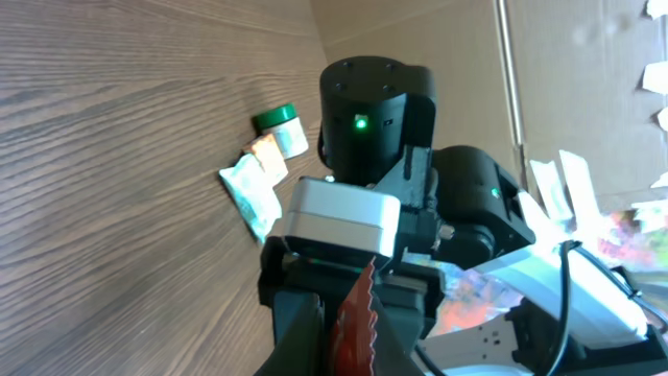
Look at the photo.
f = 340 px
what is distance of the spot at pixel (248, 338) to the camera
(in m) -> Somewhere near 0.460 m.
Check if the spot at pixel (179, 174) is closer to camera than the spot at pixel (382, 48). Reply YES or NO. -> YES
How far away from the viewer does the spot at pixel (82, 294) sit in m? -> 0.286 m.
